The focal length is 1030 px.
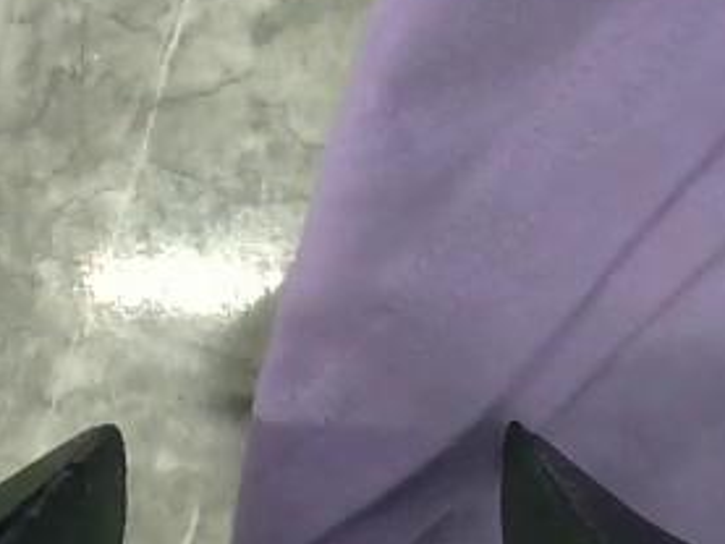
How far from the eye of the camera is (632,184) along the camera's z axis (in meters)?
0.138

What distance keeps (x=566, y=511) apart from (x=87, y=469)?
59mm

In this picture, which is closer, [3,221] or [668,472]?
[668,472]

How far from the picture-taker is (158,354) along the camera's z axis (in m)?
0.167

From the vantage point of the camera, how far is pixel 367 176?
14.4 centimetres

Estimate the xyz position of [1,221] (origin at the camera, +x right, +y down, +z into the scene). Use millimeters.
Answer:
(-59, -8, 169)

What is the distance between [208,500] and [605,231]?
8.0 cm

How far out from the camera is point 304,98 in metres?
0.150

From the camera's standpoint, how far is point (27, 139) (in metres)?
0.164

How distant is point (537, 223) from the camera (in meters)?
0.142

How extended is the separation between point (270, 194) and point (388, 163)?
0.070 feet

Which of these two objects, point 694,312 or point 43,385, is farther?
point 43,385

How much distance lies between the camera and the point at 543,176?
14.0cm

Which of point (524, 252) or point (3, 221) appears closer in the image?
point (524, 252)

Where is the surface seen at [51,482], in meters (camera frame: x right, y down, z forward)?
(-0.037, 0.025, 0.119)

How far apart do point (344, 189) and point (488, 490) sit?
1.99 inches

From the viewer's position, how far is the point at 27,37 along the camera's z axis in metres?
0.159

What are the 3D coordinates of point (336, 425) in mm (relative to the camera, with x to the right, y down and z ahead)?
(-4, 23, 154)

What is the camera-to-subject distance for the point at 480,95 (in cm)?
13.8

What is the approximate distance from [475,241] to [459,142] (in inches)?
0.55

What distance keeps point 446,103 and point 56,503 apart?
0.071m
